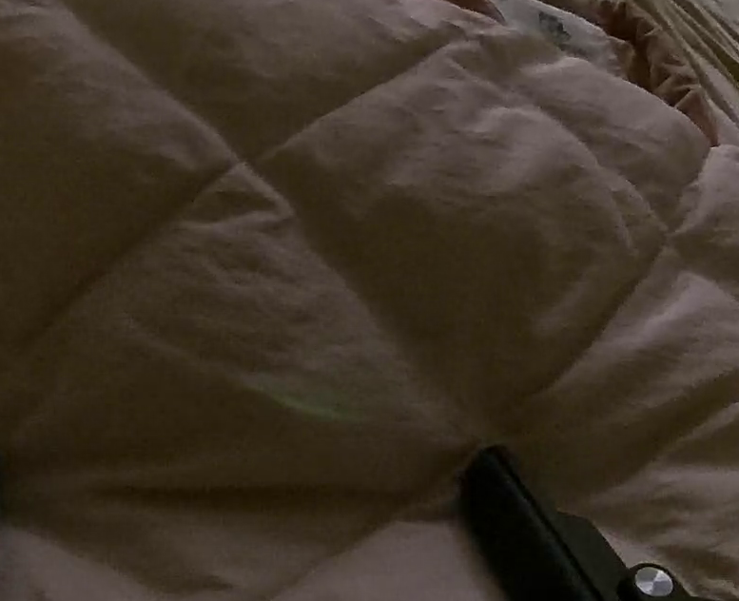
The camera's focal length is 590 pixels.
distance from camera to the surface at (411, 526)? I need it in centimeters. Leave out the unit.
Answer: 10.0
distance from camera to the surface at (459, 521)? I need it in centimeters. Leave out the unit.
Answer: 10.3
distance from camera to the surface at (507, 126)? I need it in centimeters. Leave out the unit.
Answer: 12.6
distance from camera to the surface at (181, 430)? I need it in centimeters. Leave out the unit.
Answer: 9.0
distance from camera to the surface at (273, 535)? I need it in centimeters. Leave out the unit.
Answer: 9.1
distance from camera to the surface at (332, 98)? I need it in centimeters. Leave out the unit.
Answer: 11.1
